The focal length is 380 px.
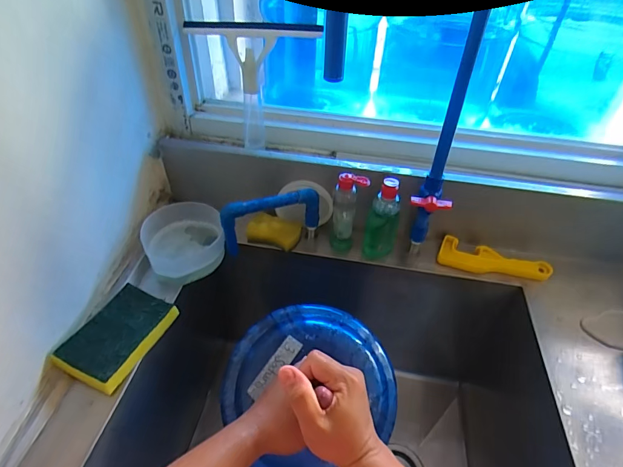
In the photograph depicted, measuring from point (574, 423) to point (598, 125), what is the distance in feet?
2.01

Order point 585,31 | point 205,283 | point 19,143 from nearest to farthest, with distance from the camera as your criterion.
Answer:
point 19,143 < point 585,31 < point 205,283

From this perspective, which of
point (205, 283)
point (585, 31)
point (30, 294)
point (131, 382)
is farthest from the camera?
point (205, 283)

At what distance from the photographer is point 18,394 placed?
0.47 meters

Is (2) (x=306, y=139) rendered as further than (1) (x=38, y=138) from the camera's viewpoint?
Yes

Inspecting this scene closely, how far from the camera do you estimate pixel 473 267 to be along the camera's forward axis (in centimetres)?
71.0

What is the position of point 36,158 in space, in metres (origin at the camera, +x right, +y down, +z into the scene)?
(-0.334, -0.091, 0.459)

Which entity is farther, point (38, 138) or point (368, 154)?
point (368, 154)

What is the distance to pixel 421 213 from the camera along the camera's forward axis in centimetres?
67.7

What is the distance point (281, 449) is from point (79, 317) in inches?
14.64

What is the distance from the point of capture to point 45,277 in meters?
0.50

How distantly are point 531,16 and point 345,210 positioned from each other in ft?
1.74

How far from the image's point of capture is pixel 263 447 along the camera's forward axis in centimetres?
39.0

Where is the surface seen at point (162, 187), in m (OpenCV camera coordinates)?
(-0.316, -0.098, 0.804)

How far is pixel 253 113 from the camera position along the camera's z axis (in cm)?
71.7

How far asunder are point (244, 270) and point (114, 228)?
48.9 cm

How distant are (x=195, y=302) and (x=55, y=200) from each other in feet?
1.85

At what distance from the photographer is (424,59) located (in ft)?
2.71

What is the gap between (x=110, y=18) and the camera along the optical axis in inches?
23.20

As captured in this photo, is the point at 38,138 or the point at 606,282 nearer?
the point at 38,138

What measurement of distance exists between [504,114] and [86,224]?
877 mm

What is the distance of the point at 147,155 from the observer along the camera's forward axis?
737 mm

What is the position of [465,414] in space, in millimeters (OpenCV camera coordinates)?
(356, 418, 873)
